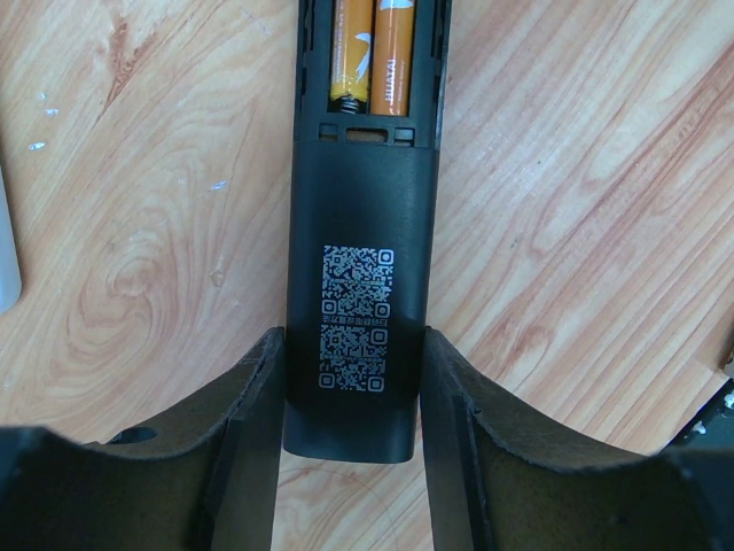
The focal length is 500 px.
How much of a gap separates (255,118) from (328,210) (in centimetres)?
3.7

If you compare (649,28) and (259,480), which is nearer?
(259,480)

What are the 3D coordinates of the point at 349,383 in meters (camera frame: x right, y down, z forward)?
(-0.005, 0.030, 0.137)

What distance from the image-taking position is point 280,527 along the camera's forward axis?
0.538 feet

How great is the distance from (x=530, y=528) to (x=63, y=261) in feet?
0.484

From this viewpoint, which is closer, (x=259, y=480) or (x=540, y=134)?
(x=259, y=480)

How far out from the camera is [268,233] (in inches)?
5.78

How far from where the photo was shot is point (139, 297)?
0.151m

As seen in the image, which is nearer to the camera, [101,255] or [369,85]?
[369,85]

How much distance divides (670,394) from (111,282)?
0.177 metres

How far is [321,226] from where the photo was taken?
132 millimetres

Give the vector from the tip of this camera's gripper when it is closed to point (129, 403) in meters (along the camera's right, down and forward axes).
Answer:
(-0.073, 0.022, 0.007)

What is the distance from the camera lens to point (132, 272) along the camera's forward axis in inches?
5.87

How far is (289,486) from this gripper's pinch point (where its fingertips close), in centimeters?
5.6

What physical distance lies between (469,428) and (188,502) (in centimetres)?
5.1

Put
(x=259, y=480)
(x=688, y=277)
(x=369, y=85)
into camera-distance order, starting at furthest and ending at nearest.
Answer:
1. (x=688, y=277)
2. (x=369, y=85)
3. (x=259, y=480)

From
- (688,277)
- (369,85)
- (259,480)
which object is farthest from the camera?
(688,277)

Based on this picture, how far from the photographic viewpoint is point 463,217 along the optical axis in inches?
5.74

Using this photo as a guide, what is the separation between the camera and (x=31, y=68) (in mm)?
139

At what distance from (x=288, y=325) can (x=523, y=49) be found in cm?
10.1

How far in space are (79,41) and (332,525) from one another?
0.167 m

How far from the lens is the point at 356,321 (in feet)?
0.443

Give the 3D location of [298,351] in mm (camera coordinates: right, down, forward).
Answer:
(-19, 21, 136)

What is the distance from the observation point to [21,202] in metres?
0.146

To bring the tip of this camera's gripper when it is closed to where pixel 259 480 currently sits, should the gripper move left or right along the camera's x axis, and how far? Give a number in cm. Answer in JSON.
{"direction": "left", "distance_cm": 1.8}

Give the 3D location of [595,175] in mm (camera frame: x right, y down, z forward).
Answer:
(66, -29, 143)

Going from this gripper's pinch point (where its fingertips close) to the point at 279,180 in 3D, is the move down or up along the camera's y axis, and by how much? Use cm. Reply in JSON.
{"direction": "up", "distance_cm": 4.6}
